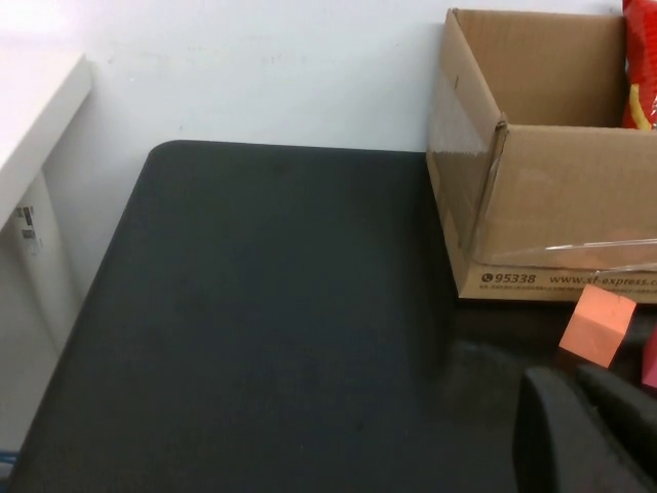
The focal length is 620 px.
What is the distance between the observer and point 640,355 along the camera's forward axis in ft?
1.444

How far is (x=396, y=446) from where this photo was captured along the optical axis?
0.372 m

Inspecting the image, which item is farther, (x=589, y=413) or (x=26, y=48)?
(x=26, y=48)

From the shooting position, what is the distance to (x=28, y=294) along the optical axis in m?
0.695

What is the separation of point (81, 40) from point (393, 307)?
1.233 ft

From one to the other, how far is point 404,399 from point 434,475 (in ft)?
0.175

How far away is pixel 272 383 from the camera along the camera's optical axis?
40.2cm

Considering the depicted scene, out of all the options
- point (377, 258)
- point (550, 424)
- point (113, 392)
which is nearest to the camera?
point (550, 424)

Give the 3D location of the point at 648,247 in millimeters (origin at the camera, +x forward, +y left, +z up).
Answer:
(430, -223, 5)

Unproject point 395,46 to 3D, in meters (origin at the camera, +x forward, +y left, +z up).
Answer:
(0.570, -0.065, 0.191)

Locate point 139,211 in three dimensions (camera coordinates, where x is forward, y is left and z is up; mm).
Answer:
(537, 160, 38)

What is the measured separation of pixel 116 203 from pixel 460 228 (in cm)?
39.8

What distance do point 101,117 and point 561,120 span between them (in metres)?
0.446

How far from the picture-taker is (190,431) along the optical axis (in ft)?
1.218

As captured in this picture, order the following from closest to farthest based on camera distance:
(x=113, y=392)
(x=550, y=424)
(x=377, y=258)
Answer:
(x=550, y=424) < (x=113, y=392) < (x=377, y=258)

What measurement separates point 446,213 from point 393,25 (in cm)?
17.9

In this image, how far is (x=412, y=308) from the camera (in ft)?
1.515

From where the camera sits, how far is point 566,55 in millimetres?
552

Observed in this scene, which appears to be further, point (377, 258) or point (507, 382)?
point (377, 258)

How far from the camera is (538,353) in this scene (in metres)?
0.435

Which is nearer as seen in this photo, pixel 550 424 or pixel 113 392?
pixel 550 424

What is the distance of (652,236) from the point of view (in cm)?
42.4

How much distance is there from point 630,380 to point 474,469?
0.459ft
